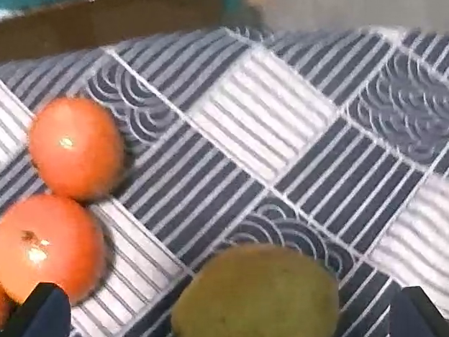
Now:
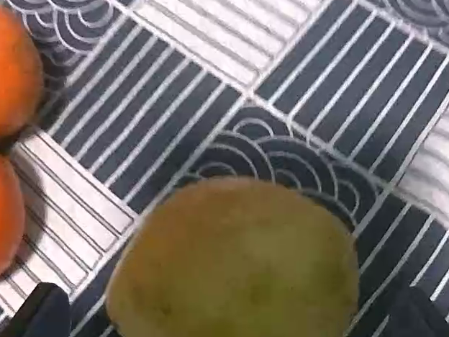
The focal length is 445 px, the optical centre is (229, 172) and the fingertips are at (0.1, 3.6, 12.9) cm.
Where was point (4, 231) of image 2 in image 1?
[90, 269]
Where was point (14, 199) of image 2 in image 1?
[98, 246]
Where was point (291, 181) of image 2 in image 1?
[296, 250]
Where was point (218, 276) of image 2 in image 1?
[252, 303]
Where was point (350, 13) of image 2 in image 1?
[345, 132]
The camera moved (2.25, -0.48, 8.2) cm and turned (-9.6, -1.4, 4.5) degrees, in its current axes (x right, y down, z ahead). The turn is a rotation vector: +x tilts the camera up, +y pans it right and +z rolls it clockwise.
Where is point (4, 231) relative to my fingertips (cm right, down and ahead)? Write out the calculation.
Match in image 1: (90, 269)
Lens distortion: too large to triangulate
Estimated depth: about 15.7 cm
Right of the camera: about -8.8 cm
Down from the camera: about 2.3 cm
Offset = (right, down, depth) - fingertips = (-8.8, 2.3, 15.7) - (0.1, 3.6, 12.9) = (-8.9, -1.3, 2.8) cm
Between the fingers? no
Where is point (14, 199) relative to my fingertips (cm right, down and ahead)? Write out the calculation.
Match in image 1: (98, 246)
Lens distortion: too large to triangulate
Estimated depth: about 16.5 cm
Right of the camera: about -8.7 cm
Down from the camera: about 1.1 cm
Offset = (right, down, depth) - fingertips = (-8.7, 1.1, 16.5) - (0.1, 3.6, 12.9) = (-8.8, -2.5, 3.6) cm
Between the fingers? no
